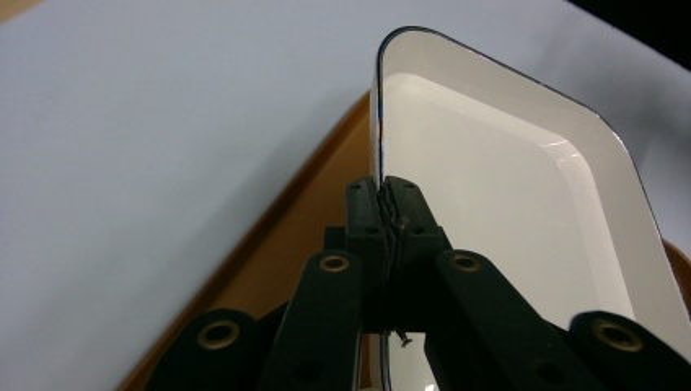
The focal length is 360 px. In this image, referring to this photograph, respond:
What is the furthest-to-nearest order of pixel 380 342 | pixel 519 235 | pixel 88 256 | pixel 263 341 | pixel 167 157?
pixel 167 157, pixel 88 256, pixel 519 235, pixel 380 342, pixel 263 341

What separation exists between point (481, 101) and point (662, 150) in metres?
0.226

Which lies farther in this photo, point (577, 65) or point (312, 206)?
point (577, 65)

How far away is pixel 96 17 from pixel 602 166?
1.141 ft

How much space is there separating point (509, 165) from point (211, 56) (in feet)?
0.717

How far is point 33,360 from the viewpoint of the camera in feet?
0.561

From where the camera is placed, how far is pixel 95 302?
185mm

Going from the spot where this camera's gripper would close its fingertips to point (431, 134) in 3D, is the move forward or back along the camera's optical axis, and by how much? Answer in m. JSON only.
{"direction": "forward", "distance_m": 0.055}

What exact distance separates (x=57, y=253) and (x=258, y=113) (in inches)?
5.61

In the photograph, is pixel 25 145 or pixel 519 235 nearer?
pixel 519 235

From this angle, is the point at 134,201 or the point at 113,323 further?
the point at 134,201

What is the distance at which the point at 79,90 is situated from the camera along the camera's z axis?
23.3 centimetres

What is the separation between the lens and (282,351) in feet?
0.165

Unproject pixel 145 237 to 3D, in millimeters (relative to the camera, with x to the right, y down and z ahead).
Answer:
(-115, 24, 202)

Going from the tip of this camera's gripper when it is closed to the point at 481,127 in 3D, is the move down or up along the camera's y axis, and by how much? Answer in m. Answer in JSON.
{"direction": "up", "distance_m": 0.042}

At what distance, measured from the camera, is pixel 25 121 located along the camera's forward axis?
0.218 m

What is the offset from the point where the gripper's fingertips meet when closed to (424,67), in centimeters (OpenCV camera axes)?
(3.0, -7.2, 6.4)

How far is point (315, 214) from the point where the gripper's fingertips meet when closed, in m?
0.111

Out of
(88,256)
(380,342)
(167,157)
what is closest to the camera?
(380,342)

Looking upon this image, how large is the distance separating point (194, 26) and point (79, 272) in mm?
191

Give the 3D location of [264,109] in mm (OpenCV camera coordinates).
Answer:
(-57, -61, 250)

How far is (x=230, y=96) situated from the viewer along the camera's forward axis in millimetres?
250

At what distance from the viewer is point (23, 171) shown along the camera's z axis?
0.675ft

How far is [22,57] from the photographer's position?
0.235m

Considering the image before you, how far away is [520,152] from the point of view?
183mm

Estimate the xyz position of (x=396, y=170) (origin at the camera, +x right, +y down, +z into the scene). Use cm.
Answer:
(2.2, -1.1, 15.4)

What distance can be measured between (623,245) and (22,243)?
1.036ft
